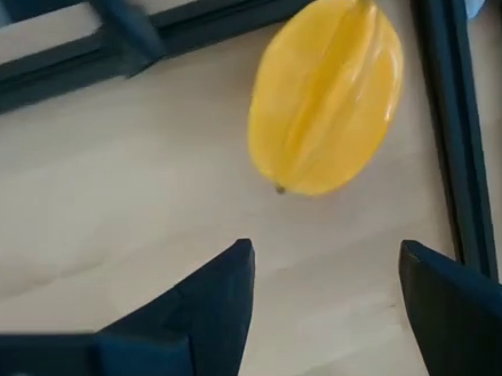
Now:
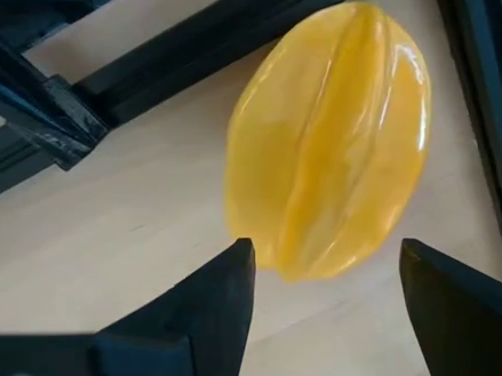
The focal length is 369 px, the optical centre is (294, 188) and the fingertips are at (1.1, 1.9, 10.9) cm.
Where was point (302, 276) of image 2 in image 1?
[294, 185]
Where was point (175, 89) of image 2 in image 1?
[217, 39]
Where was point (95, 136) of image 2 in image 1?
[156, 55]
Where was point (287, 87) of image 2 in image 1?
[299, 48]
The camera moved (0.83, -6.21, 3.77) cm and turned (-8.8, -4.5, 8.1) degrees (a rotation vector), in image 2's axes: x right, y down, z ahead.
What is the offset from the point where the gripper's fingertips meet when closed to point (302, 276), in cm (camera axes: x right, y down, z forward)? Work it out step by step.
In image 1: (294, 185)
Lens distortion: small
Without the rotation = (294, 185) rotated by (8.8, 4.5, -8.1) degrees = (319, 126)
Shift in y = 126 - 276 = -150 px
Pixels from centre = 126 - 188 = -62 px
Depth = (focal length × move down - pixels from centre × move ahead) / shift = (369 × (-6.21) - (-62) × 3.77) / (-150) = (-2291.49 - (-233.74)) / (-150) = -2057.75 / (-150) = 13.7 cm
Right of the camera = (x - centre x) × depth / focal length = (302 - 294) × 13.7 / 369 = 0.3 cm
Down from the camera = (y - centre y) × depth / focal length = (276 - 188) × 13.7 / 369 = 3.3 cm
From the fingertips = (right, down, depth) - fingertips = (0.3, 3.3, 13.7) - (1.1, 1.9, 10.9) = (-0.8, 1.4, 2.8) cm
Between the fingers? no
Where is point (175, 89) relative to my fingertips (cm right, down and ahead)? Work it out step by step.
In image 1: (217, 39)
Lens distortion: small
Without the rotation = (217, 39) rotated by (8.8, 4.5, -8.1) degrees = (217, -17)
Shift in y = -17 - 89 = -106 px
Pixels from centre = -17 - 188 = -205 px
Depth = (focal length × move down - pixels from centre × move ahead) / shift = (369 × (-6.21) - (-205) × 3.77) / (-106) = (-2291.49 - (-772.85)) / (-106) = -1518.64 / (-106) = 14.3 cm
Right of the camera = (x - centre x) × depth / focal length = (175 - 294) × 14.3 / 369 = -4.6 cm
Down from the camera = (y - centre y) × depth / focal length = (89 - 188) × 14.3 / 369 = -3.8 cm
From the fingertips = (right, down, depth) - fingertips = (-4.6, -3.8, 14.3) - (1.1, 1.9, 10.9) = (-5.7, -5.7, 3.4) cm
Between the fingers? no
